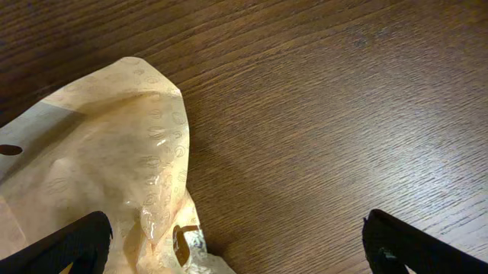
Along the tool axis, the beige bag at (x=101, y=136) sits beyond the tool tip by 0.023m.
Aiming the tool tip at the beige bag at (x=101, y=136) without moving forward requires 0.060m left and 0.026m up.
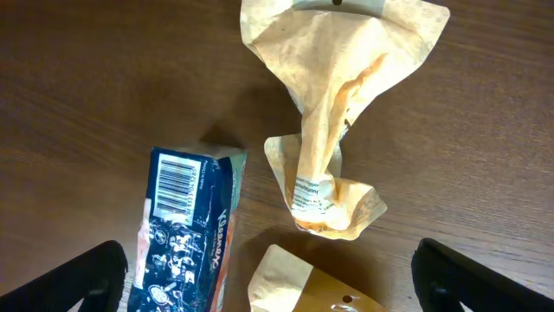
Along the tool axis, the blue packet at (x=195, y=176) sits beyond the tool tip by 0.093m.
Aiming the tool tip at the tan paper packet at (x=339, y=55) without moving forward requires 0.043m right and 0.050m up.
